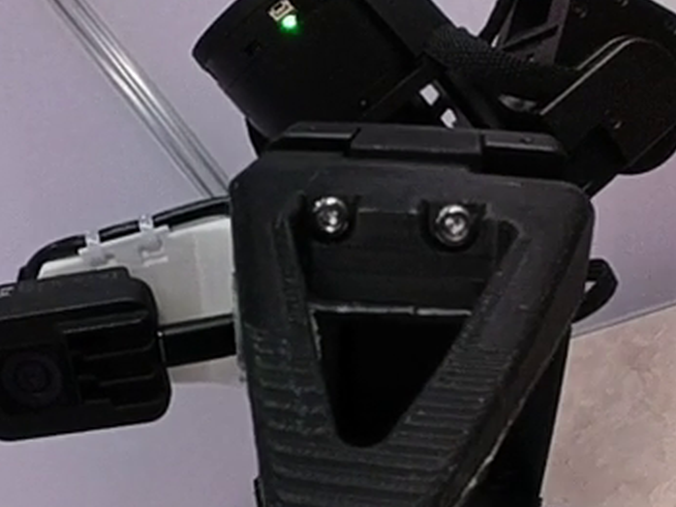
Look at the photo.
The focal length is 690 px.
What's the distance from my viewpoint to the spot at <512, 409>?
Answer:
Approximately 8.6 centimetres.
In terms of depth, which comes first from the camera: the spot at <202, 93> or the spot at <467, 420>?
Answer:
The spot at <467, 420> is closer to the camera.
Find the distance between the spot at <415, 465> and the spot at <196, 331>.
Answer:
Around 9.7 centimetres.
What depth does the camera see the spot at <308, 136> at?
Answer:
The camera is 14.0 centimetres from the spot at <308, 136>.
